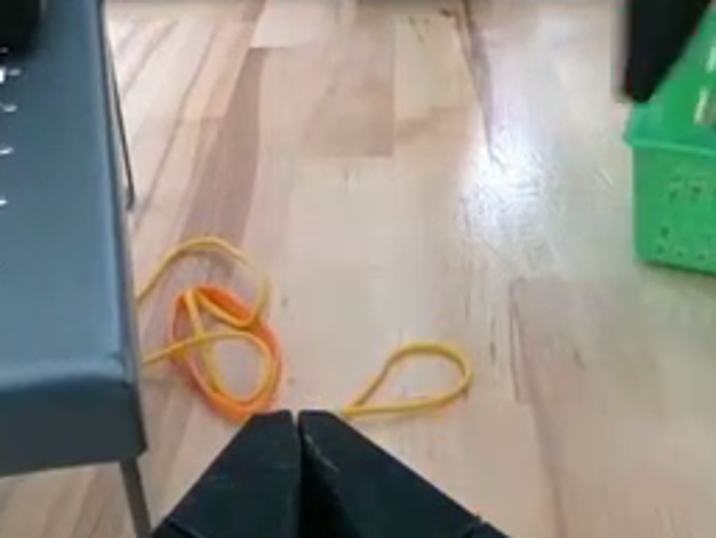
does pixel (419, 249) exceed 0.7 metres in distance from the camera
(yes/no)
no

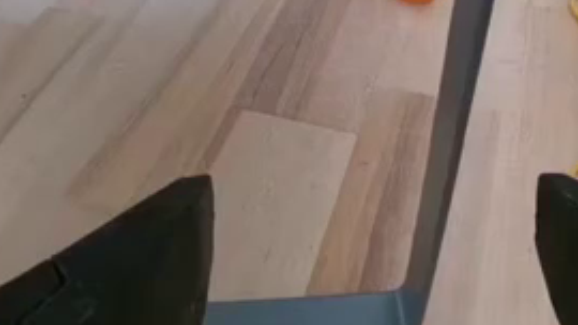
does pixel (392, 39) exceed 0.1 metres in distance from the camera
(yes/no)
yes

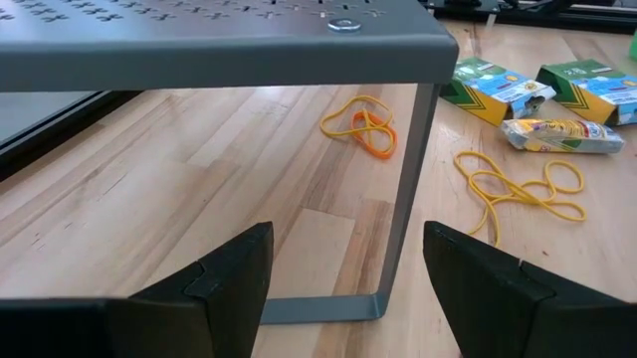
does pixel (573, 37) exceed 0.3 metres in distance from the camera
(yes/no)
yes

